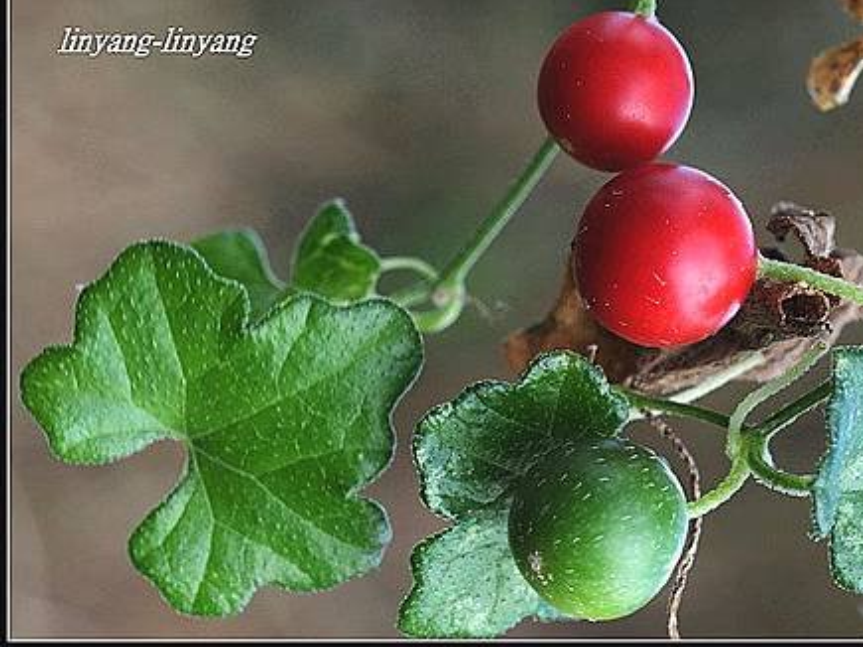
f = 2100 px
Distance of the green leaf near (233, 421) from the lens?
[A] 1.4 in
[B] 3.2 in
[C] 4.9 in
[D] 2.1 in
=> C
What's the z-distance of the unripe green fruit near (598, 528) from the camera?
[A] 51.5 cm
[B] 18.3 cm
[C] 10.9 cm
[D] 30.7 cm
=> C
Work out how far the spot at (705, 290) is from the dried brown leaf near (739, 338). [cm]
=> 1.1 cm
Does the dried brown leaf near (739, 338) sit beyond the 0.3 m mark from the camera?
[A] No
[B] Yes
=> A
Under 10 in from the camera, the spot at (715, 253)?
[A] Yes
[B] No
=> A
